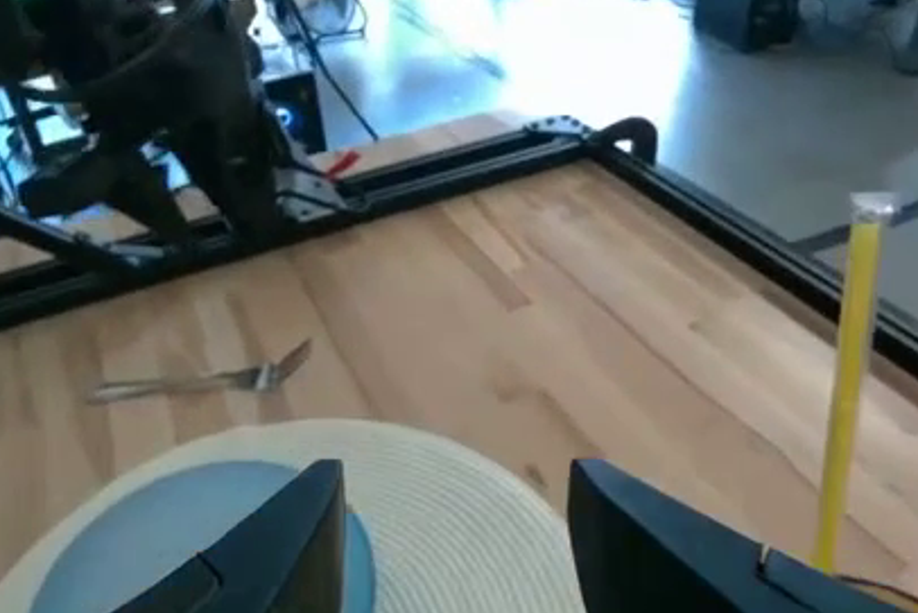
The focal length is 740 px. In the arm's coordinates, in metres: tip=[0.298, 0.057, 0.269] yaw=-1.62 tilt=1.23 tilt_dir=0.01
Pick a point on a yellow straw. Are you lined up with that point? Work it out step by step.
Yellow straw: pixel (871, 204)
Where the gripper would land, going straight down: below the image
Gap right in the image ≈ 0.111 m
Gap up in the image ≈ 0.106 m
Image right, in the arm's axes = (cos(yaw), sin(yaw)) = (cos(-1.62), sin(-1.62)) = (-0.049, -0.999)
Image up, in the arm's axes = (-sin(yaw), cos(yaw)) = (0.999, -0.049)
Move = gap right * image right + gap up * image up = 0.111 * (-0.049, -0.999) + 0.106 * (0.999, -0.049) = (0.100, -0.116) m
Goal = tip + move = (0.298, 0.057) + (0.100, -0.116) = (0.398, -0.059) m
Length of the move = sqrt(0.100^2 + (-0.116)^2) = 0.153 m
Lined up (within 0.02 m)? 0.153 >= 0.02, so no
